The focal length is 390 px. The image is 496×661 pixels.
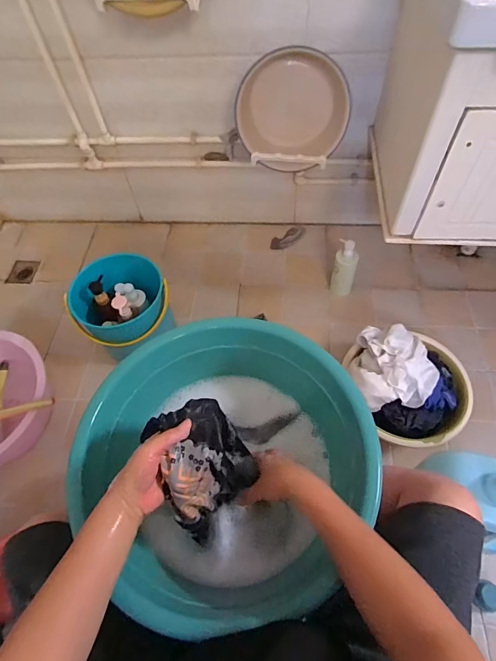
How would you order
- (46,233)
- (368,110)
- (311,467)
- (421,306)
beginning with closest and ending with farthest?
(311,467)
(368,110)
(421,306)
(46,233)

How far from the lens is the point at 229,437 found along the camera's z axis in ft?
1.802

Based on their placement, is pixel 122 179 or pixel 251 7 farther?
pixel 122 179

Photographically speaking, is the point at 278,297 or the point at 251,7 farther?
the point at 278,297

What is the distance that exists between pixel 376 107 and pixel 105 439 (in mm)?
1096

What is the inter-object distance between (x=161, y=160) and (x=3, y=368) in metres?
0.818

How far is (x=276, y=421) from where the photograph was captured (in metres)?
0.713

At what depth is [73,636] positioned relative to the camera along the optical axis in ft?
1.233

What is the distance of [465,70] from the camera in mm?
609

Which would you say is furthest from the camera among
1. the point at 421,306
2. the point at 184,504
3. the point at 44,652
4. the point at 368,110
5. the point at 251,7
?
the point at 421,306

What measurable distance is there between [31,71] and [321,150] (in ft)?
3.012

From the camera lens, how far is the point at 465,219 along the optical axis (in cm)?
86.2

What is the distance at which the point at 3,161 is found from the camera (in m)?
1.350

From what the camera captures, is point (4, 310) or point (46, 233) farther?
point (46, 233)

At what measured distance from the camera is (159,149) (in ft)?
4.143

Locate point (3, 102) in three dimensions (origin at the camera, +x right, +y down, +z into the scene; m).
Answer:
(-0.788, -0.733, 1.252)

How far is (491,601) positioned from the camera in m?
0.827

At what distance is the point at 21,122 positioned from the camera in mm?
1316

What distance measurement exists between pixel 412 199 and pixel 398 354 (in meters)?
0.360

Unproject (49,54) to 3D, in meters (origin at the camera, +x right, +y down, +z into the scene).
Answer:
(-0.523, -0.728, 1.026)

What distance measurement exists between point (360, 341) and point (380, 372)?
0.398ft

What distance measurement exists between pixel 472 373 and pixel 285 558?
0.836m

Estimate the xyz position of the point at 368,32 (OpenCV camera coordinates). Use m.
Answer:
(0.298, -0.737, 0.960)
